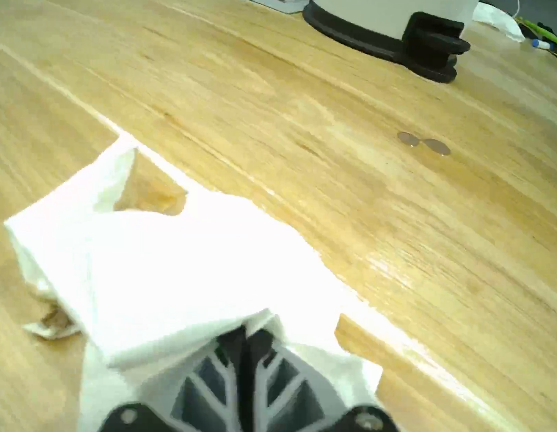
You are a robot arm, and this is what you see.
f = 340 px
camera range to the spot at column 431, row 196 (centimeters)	19.5
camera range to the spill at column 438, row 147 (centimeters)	23.6
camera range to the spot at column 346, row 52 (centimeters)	32.3
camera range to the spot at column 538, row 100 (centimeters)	38.9
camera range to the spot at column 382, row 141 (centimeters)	22.3
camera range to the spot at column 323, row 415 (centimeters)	7.0
